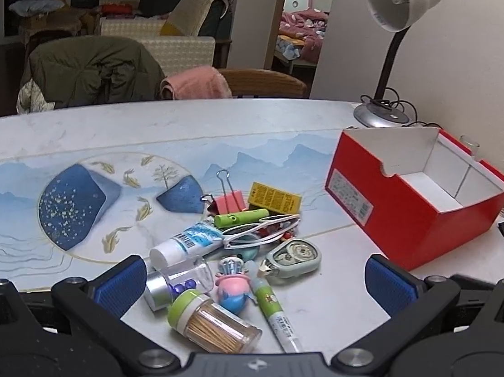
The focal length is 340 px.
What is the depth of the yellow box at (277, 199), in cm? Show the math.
Actual size ≈ 7.6 cm
Endpoints: (248, 192), (300, 206)
Size in pixels = √((300 - 248)² + (206 - 192)²) = 54 px
Distance from the camera = focal length × actual size / size in pixels = 340 × 7.6 / 54 = 47.9 cm
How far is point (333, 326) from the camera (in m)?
0.347
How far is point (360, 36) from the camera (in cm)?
120.4
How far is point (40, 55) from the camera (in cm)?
101.5
